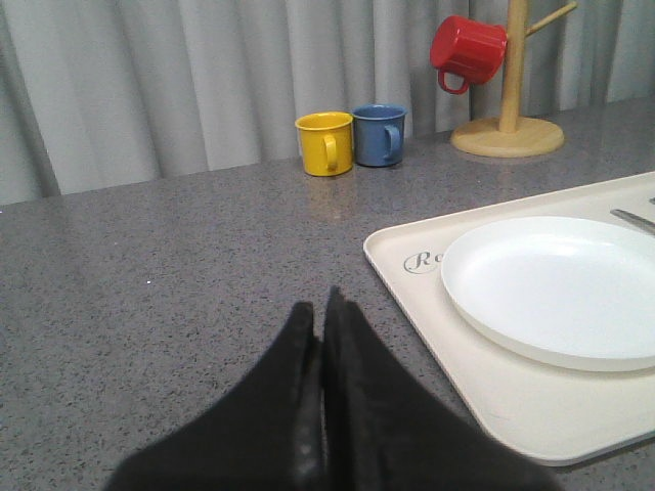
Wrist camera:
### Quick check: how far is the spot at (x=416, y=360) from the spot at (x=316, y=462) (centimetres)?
28.8cm

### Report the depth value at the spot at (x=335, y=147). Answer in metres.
0.635m.

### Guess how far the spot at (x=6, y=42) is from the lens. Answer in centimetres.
Looks like 61.0cm.

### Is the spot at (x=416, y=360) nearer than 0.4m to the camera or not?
Yes.

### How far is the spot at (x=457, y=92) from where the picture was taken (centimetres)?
Estimated at 67.8cm.

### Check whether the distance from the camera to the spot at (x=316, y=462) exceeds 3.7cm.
Yes.

